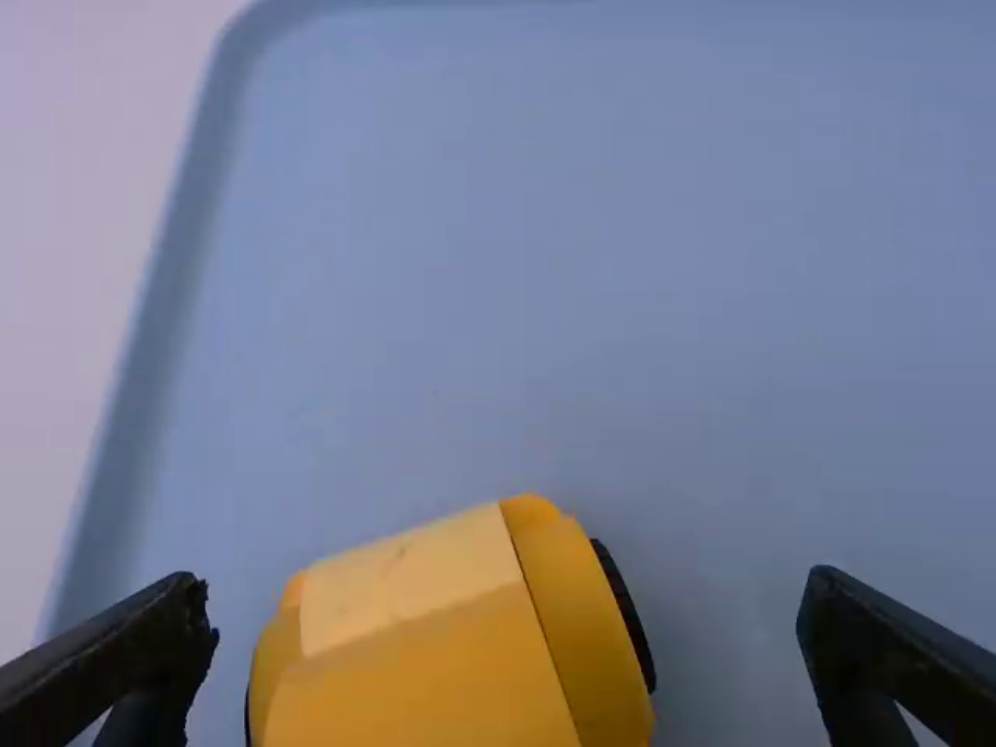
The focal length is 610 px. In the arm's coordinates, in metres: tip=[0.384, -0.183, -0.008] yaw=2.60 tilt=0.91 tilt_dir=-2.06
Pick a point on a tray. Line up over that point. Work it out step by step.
Tray: at (514, 251)
Where the gripper would land: (504, 604)
Error right in the picture ≈ 0.001 m
Error up in the picture ≈ 0.088 m
Picture right, in the arm's axes = (cos(yaw), sin(yaw)) = (cos(2.60), sin(2.60)) = (-0.857, 0.516)
Picture up, in the arm's axes = (-sin(yaw), cos(yaw)) = (-0.516, -0.857)
Move = error right * picture right + error up * picture up = 0.001 * (-0.857, 0.516) + 0.088 * (-0.516, -0.857) = (-0.046, -0.075) m
Goal = tip + move = (0.384, -0.183) + (-0.046, -0.075) = (0.338, -0.258) m
Length of the move = sqrt((-0.046)^2 + (-0.075)^2) = 0.088 m
Lined up before moving (within 0.02 m)? 0.088 >= 0.02, so no
